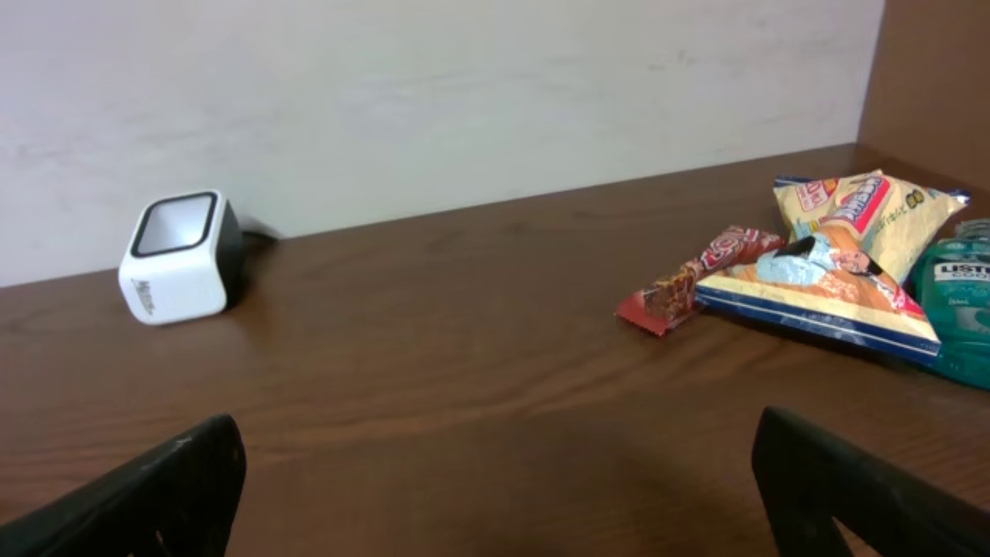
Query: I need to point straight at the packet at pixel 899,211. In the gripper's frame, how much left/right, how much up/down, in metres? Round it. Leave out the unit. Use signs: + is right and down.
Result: (+0.30, +0.04)
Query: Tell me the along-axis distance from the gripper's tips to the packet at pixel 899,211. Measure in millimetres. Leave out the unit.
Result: 283
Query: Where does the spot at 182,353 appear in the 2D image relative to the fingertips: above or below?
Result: above
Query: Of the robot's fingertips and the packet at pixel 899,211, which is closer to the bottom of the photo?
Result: the robot's fingertips
